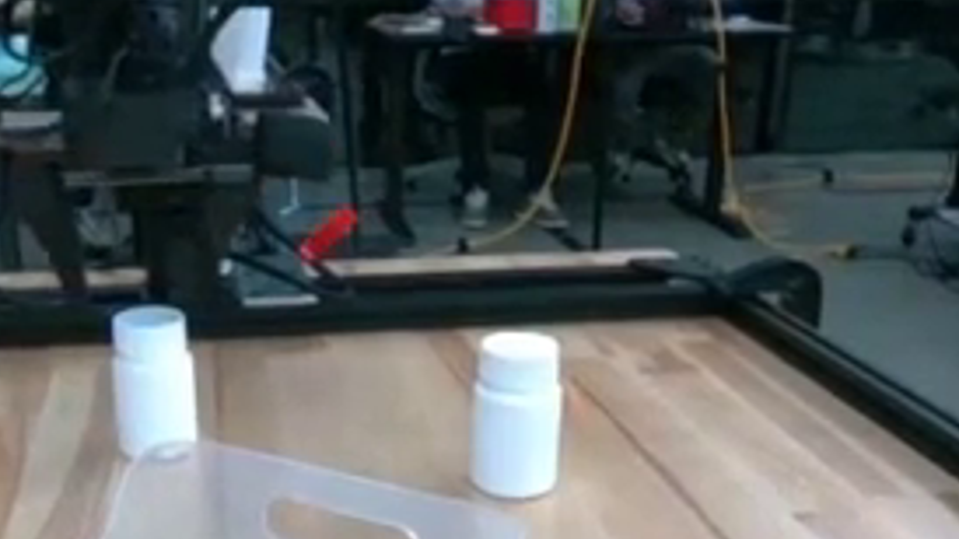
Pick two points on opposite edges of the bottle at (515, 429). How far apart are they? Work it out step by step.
Actual span ≈ 7.7 cm
Edge pixels: (513, 499), (520, 334)
Apparent span = √((520 − 513)² + (499 − 334)²) = 165 px
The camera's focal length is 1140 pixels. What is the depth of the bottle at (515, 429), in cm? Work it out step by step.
Distance from the camera = focal length × actual span ÷ apparent span = 1140 × 7.7 ÷ 165 = 53.2 cm
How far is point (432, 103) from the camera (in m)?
3.858
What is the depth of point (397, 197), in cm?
387.3
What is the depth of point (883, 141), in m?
4.516
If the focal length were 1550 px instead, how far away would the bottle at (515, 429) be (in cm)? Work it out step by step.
Distance from the camera = focal length × actual span ÷ apparent span = 1550 × 7.7 ÷ 165 = 72.3 cm
